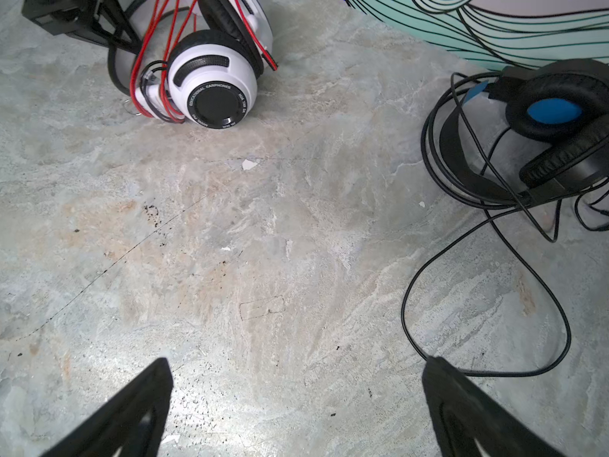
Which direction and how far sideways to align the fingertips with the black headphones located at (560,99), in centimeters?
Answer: right by 33.1 cm
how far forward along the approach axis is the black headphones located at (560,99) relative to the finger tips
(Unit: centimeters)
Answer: about 28.7 cm
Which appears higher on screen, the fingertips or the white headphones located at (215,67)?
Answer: the white headphones located at (215,67)
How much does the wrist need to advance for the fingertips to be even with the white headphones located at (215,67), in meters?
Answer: about 0.248 m
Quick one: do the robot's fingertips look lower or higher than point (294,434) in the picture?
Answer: higher
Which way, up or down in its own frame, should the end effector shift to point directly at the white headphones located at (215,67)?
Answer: up
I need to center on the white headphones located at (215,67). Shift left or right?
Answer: left
